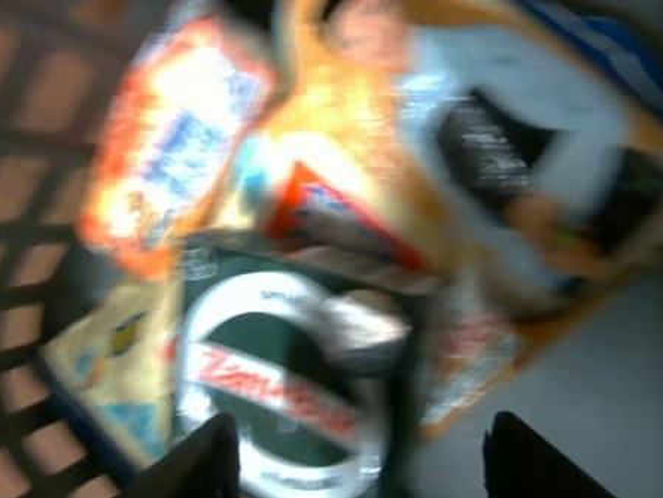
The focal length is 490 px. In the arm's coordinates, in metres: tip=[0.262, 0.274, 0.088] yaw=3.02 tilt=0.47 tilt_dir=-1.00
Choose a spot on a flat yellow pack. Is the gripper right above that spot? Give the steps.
Flat yellow pack: pixel (578, 166)
Where the gripper would land: (369, 419)
Gap right in the picture ≈ 0.040 m
Gap up in the picture ≈ 0.053 m
Picture right, in the arm's axes = (cos(yaw), sin(yaw)) = (cos(3.02), sin(3.02)) = (-0.993, 0.121)
Picture up, in the arm's axes = (-sin(yaw), cos(yaw)) = (-0.121, -0.993)
Move = gap right × picture right + gap up × picture up = 0.040 × (-0.993, 0.121) + 0.053 × (-0.121, -0.993) = (-0.046, -0.048) m
Target = tip + move = (0.262, 0.274) + (-0.046, -0.048) = (0.216, 0.226) m
Length of the move = √((-0.046)² + (-0.048)²) = 0.066 m
Lined up (within 0.02 m)? 0.066 ≥ 0.02, so no
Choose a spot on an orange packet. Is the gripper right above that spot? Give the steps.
Orange packet: pixel (178, 136)
Where the gripper would land: (369, 419)
Gap right in the picture ≈ -0.061 m
Gap up in the picture ≈ 0.065 m
Picture right, in the arm's axes = (cos(yaw), sin(yaw)) = (cos(3.02), sin(3.02)) = (-0.993, 0.121)
Picture up, in the arm's axes = (-sin(yaw), cos(yaw)) = (-0.121, -0.993)
Move = gap right × picture right + gap up × picture up = -0.061 × (-0.993, 0.121) + 0.065 × (-0.121, -0.993) = (0.053, -0.072) m
Target = tip + move = (0.262, 0.274) + (0.053, -0.072) = (0.315, 0.202) m
Length of the move = √(0.053² + (-0.072)²) = 0.089 m
Lined up (within 0.02 m)? 0.089 ≥ 0.02, so no
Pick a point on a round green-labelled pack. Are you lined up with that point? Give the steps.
Round green-labelled pack: pixel (288, 394)
Where the gripper would land: (369, 419)
Gap right in the picture ≈ -0.020 m
Gap up in the picture ≈ 0.003 m
Picture right, in the arm's axes = (cos(yaw), sin(yaw)) = (cos(3.02), sin(3.02)) = (-0.993, 0.121)
Picture up, in the arm's axes = (-sin(yaw), cos(yaw)) = (-0.121, -0.993)
Move = gap right × picture right + gap up × picture up = -0.020 × (-0.993, 0.121) + 0.003 × (-0.121, -0.993) = (0.019, -0.005) m
Target = tip + move = (0.262, 0.274) + (0.019, -0.005) = (0.281, 0.269) m
Length of the move = √(0.019² + (-0.005)²) = 0.01965 m
Lined up (within 0.02 m)? 0.01965 < 0.02, so yes
